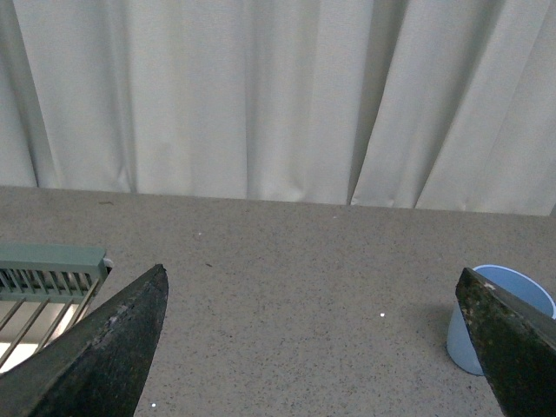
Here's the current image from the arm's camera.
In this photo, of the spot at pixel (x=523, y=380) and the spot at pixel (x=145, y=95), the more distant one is the spot at pixel (x=145, y=95).
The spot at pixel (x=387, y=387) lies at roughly 0.369m from the camera.
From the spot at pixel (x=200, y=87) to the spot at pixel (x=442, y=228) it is 0.481m.
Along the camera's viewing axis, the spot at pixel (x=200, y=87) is 0.542m out.
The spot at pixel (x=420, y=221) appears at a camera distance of 0.636m.
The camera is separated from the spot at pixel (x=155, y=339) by 0.091m.
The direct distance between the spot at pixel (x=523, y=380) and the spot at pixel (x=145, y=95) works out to 0.590m.
